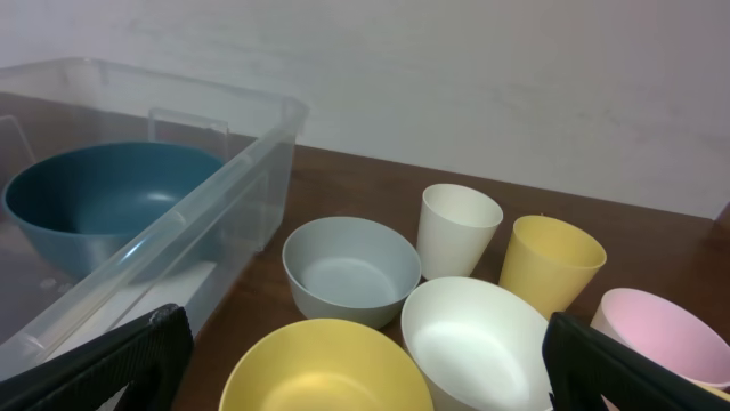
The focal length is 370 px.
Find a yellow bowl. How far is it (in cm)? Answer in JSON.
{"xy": [325, 365], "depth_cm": 26.2}
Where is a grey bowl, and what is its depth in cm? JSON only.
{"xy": [350, 260], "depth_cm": 38.0}
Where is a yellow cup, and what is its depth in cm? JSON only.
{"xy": [553, 277], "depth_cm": 29.8}
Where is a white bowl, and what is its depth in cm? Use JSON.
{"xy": [472, 327], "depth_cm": 31.9}
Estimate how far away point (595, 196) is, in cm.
61.3
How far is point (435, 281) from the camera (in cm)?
30.4
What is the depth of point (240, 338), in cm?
28.8
